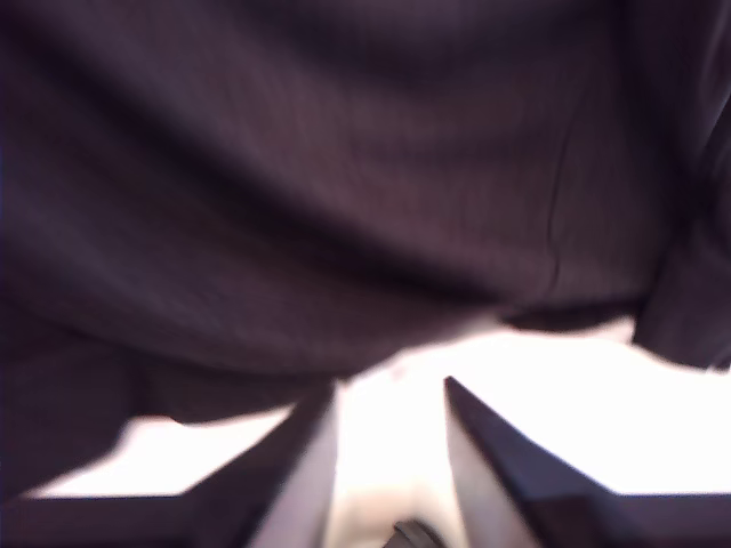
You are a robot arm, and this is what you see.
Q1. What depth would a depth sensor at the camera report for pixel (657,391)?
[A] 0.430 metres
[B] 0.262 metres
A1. [A] 0.430 metres

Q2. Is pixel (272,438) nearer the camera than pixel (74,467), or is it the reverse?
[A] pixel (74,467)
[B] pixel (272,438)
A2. [B] pixel (272,438)

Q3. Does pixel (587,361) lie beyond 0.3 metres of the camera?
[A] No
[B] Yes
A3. [B] Yes

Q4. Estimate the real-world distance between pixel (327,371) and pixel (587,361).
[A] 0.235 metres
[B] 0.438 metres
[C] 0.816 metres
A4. [A] 0.235 metres

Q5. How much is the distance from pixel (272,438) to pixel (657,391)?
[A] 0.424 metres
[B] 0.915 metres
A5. [A] 0.424 metres

